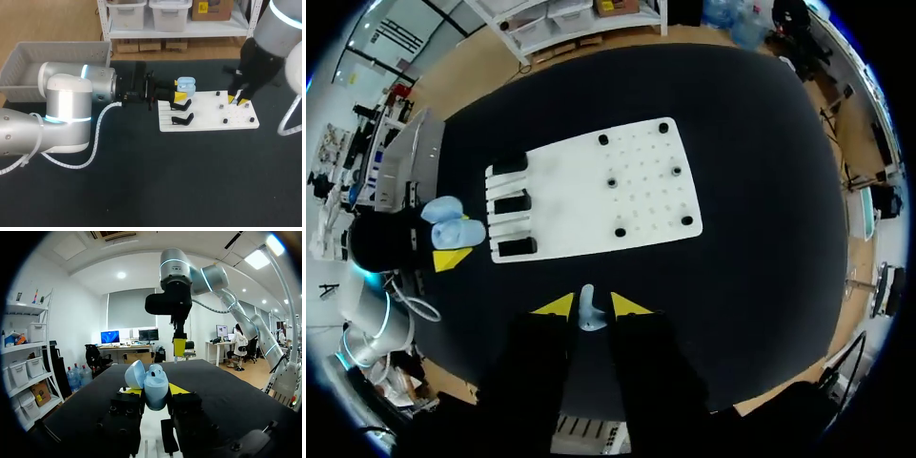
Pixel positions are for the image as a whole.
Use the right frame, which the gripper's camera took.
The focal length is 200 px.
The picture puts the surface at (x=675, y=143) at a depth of 23 cm.
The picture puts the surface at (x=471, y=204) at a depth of 30 cm.
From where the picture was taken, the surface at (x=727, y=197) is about 22 cm away.
